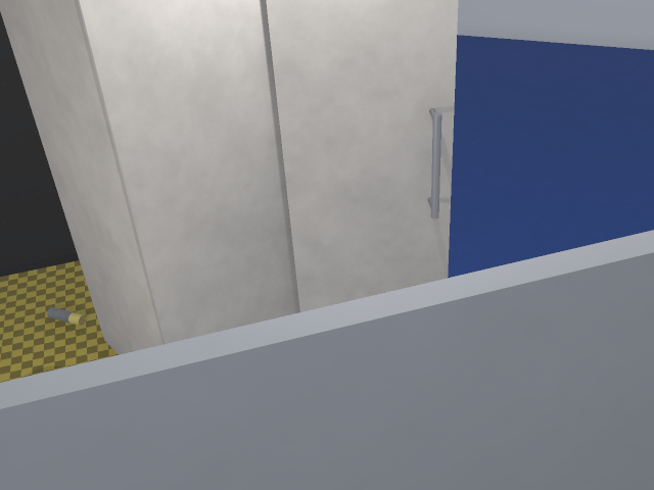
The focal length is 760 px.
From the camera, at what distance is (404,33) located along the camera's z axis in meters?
0.913

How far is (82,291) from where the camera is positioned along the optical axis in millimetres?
1336

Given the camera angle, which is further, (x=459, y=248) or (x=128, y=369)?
(x=459, y=248)

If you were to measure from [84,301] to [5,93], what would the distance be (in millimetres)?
389

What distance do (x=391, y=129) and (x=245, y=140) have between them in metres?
0.191

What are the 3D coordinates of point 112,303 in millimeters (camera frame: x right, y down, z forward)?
(-310, 85, 1096)

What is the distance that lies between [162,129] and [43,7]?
17.6 centimetres

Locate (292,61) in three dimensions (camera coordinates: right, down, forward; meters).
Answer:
(-0.042, -0.223, 0.919)

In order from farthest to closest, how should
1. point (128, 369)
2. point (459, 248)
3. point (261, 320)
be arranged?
1. point (459, 248)
2. point (261, 320)
3. point (128, 369)

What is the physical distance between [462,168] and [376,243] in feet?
5.802

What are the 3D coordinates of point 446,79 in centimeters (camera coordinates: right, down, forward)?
(15.0, -20.9, 95.3)

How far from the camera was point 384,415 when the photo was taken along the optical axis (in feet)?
1.534

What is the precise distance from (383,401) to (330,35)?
0.565 m

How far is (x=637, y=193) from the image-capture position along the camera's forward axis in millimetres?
2577

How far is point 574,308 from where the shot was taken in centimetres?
46.2

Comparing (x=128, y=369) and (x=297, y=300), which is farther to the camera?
(x=297, y=300)

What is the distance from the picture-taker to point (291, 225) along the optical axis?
1.056 meters

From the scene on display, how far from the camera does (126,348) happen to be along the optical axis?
1147mm

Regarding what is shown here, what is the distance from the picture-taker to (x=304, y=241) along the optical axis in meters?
1.074

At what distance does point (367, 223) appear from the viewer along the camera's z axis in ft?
3.501

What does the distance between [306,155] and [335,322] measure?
0.598 meters

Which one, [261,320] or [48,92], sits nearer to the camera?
[48,92]

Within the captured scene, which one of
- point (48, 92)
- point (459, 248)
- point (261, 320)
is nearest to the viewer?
point (48, 92)
